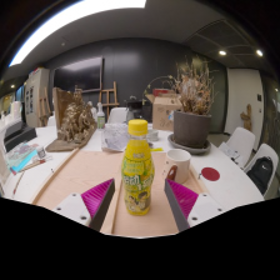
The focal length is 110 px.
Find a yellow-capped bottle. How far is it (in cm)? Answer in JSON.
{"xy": [138, 169], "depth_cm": 17.2}
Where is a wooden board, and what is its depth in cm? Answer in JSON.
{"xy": [75, 171], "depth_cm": 37.1}
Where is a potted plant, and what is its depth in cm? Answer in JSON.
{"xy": [193, 110], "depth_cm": 51.9}
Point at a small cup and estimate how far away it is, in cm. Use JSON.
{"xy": [179, 163], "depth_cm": 30.3}
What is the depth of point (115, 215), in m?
0.221
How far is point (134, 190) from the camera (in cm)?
18.6
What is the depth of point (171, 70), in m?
2.227
